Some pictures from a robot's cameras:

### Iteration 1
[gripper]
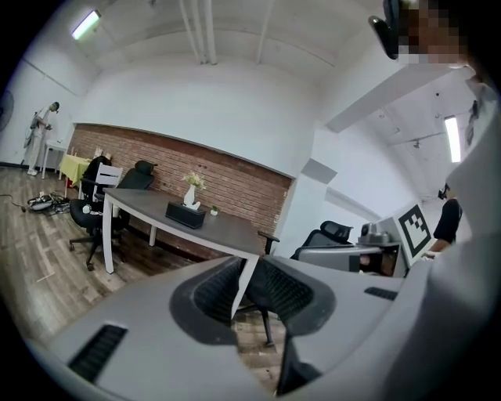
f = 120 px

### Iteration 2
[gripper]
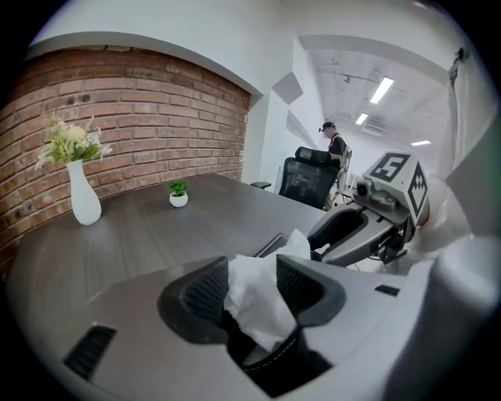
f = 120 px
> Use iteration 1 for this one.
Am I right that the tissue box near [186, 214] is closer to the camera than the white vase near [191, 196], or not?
Yes.
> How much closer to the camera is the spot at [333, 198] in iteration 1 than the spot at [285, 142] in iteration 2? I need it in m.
0.24 metres.
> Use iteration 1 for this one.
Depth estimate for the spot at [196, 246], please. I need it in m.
About 1.34 metres.
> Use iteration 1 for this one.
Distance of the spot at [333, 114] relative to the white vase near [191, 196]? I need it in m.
About 1.80 metres.
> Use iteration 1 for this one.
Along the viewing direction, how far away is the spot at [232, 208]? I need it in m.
About 1.40 metres.
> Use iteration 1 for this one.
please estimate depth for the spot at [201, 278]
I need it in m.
About 0.07 metres.
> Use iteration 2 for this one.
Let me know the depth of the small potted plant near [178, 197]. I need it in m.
About 0.36 metres.
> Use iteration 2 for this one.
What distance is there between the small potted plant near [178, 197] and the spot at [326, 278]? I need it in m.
About 0.42 metres.
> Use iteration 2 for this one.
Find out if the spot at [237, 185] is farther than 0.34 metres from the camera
Yes.
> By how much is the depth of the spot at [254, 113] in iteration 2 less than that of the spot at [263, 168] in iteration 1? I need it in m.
0.56 metres.
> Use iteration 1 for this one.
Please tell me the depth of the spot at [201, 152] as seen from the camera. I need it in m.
About 1.33 metres.
